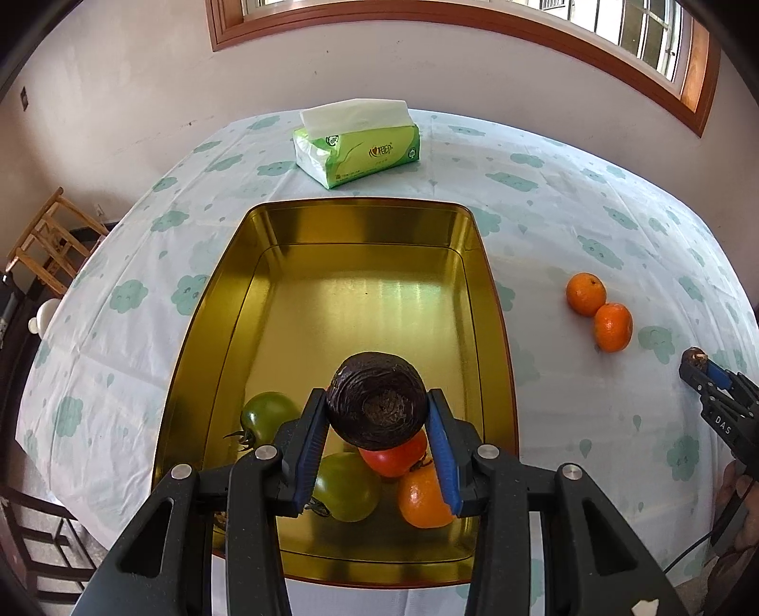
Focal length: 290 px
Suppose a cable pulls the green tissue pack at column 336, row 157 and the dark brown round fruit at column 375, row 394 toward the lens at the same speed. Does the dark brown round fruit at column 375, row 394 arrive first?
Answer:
Yes
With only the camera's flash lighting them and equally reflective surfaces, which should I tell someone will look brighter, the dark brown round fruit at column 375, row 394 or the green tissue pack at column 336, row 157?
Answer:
The dark brown round fruit
